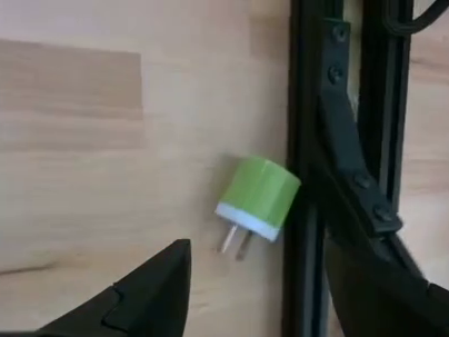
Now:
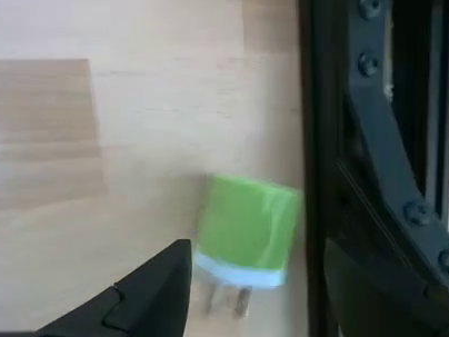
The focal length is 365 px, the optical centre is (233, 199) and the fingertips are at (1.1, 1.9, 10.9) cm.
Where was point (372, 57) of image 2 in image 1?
[338, 70]
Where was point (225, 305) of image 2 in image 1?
[232, 248]
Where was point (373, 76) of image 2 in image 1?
[339, 84]
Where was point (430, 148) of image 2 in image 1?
[384, 145]
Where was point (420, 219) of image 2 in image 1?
[363, 183]
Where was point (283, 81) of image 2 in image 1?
[276, 84]
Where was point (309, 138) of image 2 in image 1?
[292, 128]
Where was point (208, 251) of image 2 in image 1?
[230, 201]
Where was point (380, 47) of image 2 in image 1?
[344, 64]
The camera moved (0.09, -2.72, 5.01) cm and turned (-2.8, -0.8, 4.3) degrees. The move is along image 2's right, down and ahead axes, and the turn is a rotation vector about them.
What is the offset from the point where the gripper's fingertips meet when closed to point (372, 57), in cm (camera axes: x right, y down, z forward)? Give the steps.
Match in image 1: (338, 70)
Lens distortion: small
Corrected for the turn = (338, 70) rotated by (2.8, 0.8, -4.3) degrees = (335, 41)
Disparity in x = 335 − 372 = -37 px
Pixels from centre = 335 − 233 = 102 px
Depth = (focal length × move right − pixels from centre × move ahead) ÷ disparity = (365 × 0.09 − 102 × 5.01) ÷ (-37) = (32.85 − 511.02) ÷ (-37) = -478.17 ÷ (-37) = 12.9 cm
Right of the camera = (x − centre x) × depth ÷ focal length = (372 − 233) × 12.9 ÷ 365 = 4.9 cm
Down from the camera = (y − centre y) × depth ÷ focal length = (57 − 199) × 12.9 ÷ 365 = -5.0 cm
From the fingertips = (right, down, depth) − fingertips = (4.9, -5.0, 12.9) − (1.1, 1.9, 10.9) = (3.8, -6.9, 2.0) cm
Between the fingers? no
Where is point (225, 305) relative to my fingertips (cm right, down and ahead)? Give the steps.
Match in image 1: (232, 248)
Lens distortion: small
Corrected for the turn = (232, 248) rotated by (2.8, 0.8, -4.3) degrees = (240, 230)
Disparity in y = 230 − 305 = -75 px
Pixels from centre = 230 − 199 = 31 px
Depth = (focal length × move down − pixels from centre × move ahead) ÷ disparity = (365 × (-2.72) − 31 × 5.01) ÷ (-75) = (-992.8 − 155.31) ÷ (-75) = -1148.11 ÷ (-75) = 15.3 cm
Right of the camera = (x − centre x) × depth ÷ focal length = (225 − 233) × 15.3 ÷ 365 = -0.3 cm
Down from the camera = (y − centre y) × depth ÷ focal length = (305 − 199) × 15.3 ÷ 365 = 4.4 cm
From the fingertips = (right, down, depth) − fingertips = (-0.3, 4.4, 15.3) − (1.1, 1.9, 10.9) = (-1.4, 2.5, 4.4) cm
Between the fingers? no
